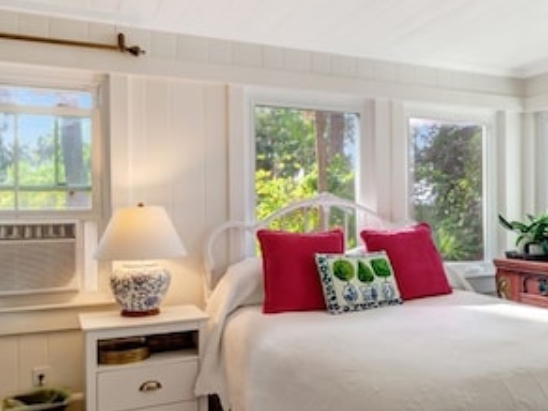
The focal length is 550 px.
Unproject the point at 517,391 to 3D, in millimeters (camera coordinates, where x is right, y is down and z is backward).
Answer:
(688, 526, -1455)

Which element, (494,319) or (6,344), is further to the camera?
(6,344)

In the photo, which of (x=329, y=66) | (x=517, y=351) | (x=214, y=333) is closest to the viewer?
(x=517, y=351)

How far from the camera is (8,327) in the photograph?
2988 millimetres

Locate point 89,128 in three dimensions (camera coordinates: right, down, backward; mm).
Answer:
(-977, -417, -3210)

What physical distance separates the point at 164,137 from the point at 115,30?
0.61 m

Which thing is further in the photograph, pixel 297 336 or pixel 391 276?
pixel 391 276

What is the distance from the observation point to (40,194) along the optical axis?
3117 millimetres

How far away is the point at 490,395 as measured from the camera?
1.44 meters

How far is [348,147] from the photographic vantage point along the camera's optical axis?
12.2 ft

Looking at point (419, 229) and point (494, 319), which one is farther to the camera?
point (419, 229)

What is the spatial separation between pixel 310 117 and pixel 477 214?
4.89 feet

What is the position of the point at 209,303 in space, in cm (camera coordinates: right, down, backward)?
(-33, 53, -307)

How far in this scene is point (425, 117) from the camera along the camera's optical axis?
152 inches

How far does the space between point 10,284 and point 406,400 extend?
7.51 ft

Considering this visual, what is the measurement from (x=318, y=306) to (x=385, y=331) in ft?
2.06

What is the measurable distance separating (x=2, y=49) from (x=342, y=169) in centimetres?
199

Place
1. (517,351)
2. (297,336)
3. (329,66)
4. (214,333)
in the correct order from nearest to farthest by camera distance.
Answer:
(517,351) < (297,336) < (214,333) < (329,66)

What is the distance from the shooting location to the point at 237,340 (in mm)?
2545

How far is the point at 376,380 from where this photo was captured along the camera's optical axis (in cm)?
154

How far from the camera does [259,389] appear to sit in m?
2.12

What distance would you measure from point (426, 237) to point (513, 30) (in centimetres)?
130

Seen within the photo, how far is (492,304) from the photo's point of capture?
2534mm
